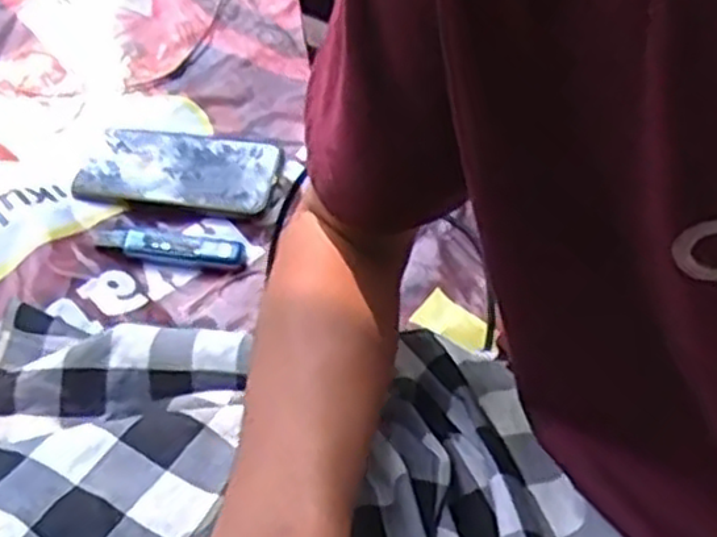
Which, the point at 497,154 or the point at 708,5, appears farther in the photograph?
the point at 497,154

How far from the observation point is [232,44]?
0.825 metres

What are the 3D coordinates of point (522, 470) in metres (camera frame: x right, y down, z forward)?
(0.083, 0.102, 0.447)

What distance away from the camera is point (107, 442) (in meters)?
0.416

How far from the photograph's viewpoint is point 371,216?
1.310 feet

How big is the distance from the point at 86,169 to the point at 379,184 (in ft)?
1.434

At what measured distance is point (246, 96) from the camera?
2.583ft

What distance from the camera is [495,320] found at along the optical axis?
623 mm

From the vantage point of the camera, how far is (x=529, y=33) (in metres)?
0.276

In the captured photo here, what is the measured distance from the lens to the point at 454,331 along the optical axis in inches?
25.36

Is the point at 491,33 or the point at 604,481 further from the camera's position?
the point at 604,481

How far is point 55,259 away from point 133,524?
1.083 ft

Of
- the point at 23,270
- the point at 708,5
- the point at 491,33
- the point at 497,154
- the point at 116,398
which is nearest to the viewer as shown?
the point at 708,5

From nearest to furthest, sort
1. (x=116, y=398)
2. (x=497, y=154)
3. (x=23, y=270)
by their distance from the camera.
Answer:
(x=497, y=154), (x=116, y=398), (x=23, y=270)

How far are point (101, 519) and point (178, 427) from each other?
5.9cm

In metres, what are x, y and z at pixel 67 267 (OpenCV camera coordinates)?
(-0.221, -0.001, 0.658)

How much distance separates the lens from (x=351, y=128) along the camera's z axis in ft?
1.199

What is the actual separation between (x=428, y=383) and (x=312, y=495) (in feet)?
0.585

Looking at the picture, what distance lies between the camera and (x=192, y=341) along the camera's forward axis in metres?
0.523

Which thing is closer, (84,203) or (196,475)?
(196,475)

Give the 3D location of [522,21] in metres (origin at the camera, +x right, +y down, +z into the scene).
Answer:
(0.050, -0.076, 0.274)

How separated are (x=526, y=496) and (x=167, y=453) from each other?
17.3cm

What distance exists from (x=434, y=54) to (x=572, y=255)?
88mm
